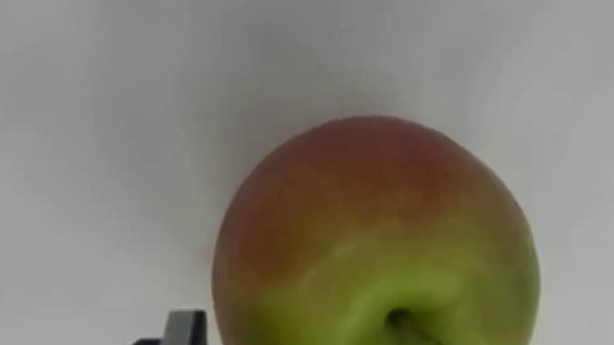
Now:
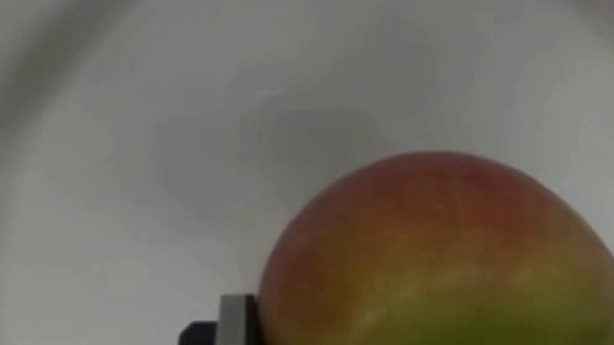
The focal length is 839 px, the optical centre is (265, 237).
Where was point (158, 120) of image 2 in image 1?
out of view
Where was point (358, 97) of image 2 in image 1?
out of view
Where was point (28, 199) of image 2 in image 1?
out of view
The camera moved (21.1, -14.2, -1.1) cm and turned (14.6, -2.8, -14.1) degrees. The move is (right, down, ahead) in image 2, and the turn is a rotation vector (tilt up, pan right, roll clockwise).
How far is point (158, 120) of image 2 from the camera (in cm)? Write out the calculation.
Match in image 1: out of view, so can't triangulate
Depth ~ 18.4 cm
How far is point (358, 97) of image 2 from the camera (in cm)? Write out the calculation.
Match in image 1: out of view, so can't triangulate
Depth ~ 18.6 cm
